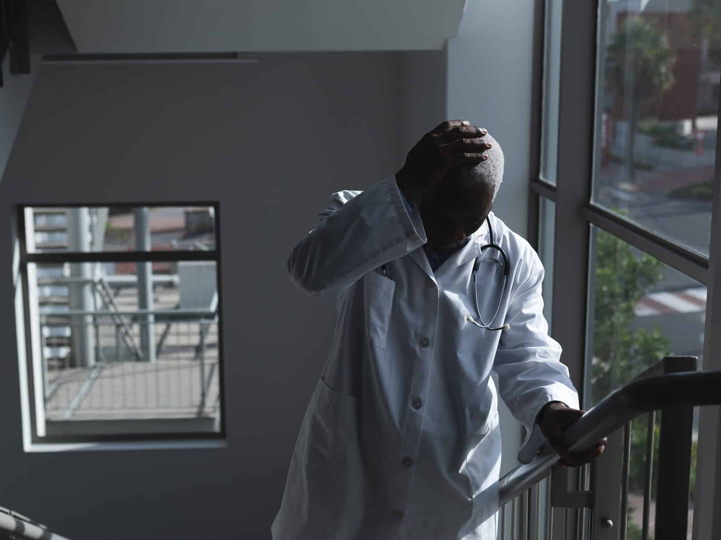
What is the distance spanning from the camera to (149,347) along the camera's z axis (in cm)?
529

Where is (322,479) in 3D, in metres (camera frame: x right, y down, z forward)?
(-0.07, 0.40, 1.54)

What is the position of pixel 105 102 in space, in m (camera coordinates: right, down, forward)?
(-1.46, -0.96, 4.57)

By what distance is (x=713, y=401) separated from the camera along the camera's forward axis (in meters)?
0.86

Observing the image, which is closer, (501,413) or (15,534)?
(15,534)

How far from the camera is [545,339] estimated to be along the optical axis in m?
1.55

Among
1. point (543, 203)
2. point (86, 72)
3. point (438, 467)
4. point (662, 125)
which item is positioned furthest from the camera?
point (86, 72)

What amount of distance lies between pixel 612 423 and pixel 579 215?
174cm

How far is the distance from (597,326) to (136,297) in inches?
133

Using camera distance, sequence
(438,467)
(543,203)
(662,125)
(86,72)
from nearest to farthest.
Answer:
(438,467) → (662,125) → (543,203) → (86,72)

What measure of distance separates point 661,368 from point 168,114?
3964mm

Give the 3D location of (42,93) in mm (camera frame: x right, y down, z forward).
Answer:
(-1823, -1012, 4558)

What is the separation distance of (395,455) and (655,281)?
0.97 m

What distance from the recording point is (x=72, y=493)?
4.96 meters

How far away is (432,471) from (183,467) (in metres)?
3.77

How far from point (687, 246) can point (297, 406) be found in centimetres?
336

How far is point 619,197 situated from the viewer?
7.79ft

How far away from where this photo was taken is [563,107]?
2629 mm

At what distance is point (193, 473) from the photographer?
4984 millimetres

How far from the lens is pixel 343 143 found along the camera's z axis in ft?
15.4

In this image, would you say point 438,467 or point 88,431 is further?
point 88,431

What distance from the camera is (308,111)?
15.2 ft

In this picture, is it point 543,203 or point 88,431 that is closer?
point 543,203
